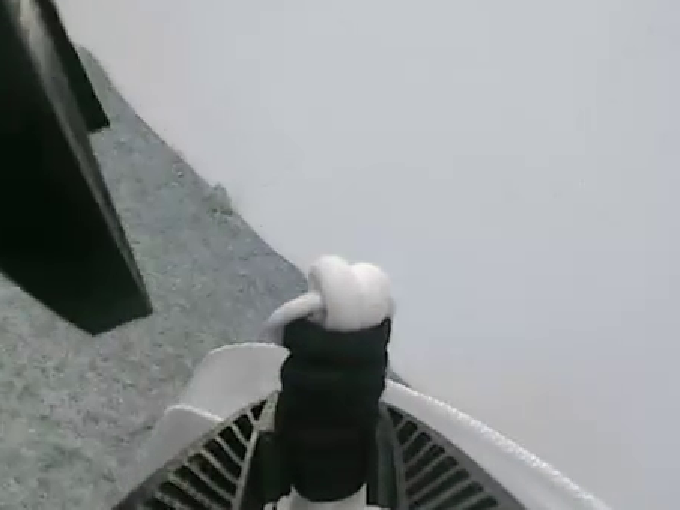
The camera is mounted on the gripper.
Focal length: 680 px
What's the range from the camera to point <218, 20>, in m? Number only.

0.597

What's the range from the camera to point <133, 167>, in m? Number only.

0.583

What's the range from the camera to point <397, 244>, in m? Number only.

0.522

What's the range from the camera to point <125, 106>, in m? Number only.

0.668

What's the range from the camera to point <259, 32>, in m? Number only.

0.575

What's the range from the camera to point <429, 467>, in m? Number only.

0.105

